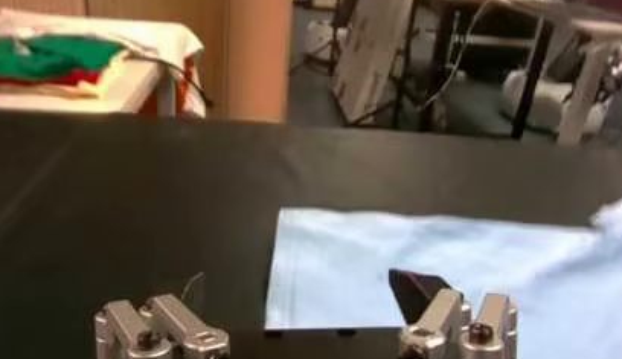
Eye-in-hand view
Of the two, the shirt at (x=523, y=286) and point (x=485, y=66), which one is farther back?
point (x=485, y=66)
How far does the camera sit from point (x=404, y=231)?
457 mm
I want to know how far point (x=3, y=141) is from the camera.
543 mm
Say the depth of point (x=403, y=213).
490 mm
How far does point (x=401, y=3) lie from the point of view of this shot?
2355 mm
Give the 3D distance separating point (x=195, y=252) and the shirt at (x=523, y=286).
262 mm
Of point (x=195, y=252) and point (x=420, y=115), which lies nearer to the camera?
point (x=195, y=252)
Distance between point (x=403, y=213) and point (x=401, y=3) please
2079 mm
